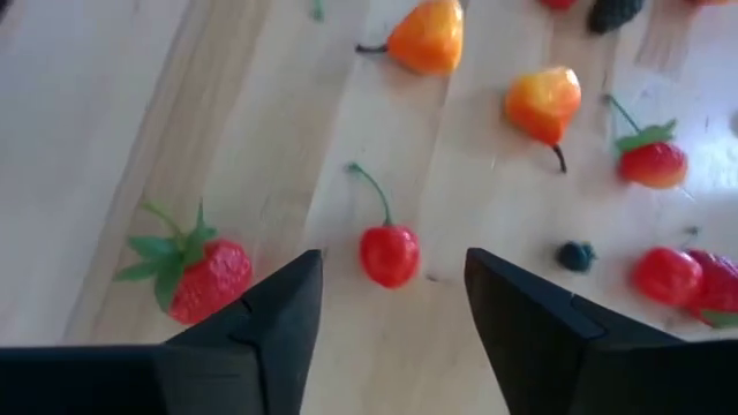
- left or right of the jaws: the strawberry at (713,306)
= right
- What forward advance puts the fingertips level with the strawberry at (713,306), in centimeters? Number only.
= 4.2
